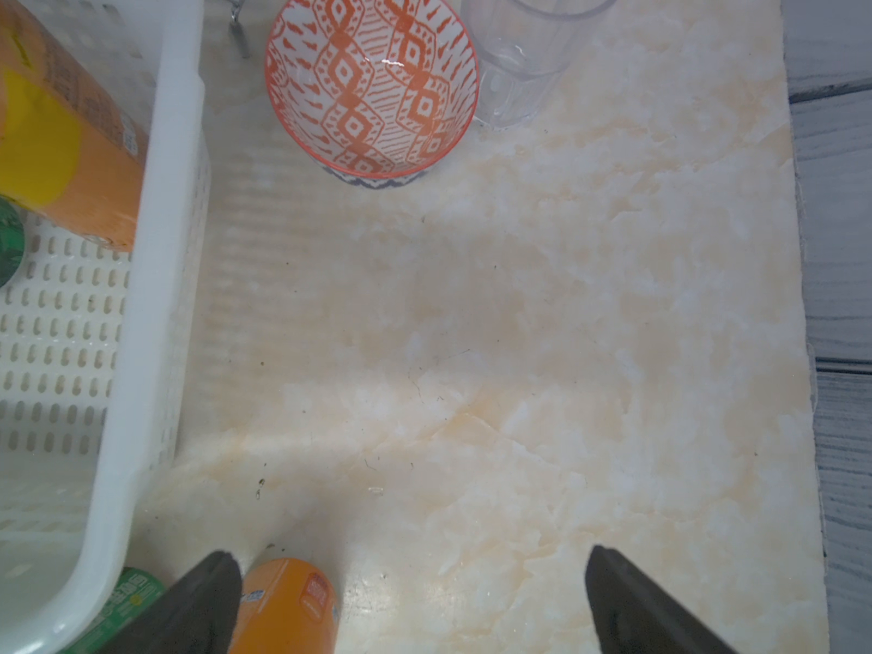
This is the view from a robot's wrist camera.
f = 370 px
Q1. If the camera moved only as far as the green can at (137, 589) is away, would it still fall short of the orange can at (6, 114)?
A1. No

Q2. If paint floods the photo upward from the bottom, does the green can at (137, 589) stay clear of it longer than the orange can at (6, 114)?
A2. No

Q3. If this photo were flipped upside down, would the green can at (137, 589) appear below the orange can at (6, 114)?
A3. No

Q4. For the orange can at (6, 114) and the green can at (137, 589) to be equally far from the camera by moving only the orange can at (6, 114), should the orange can at (6, 114) go toward the camera or away from the camera?
A4. Away from the camera

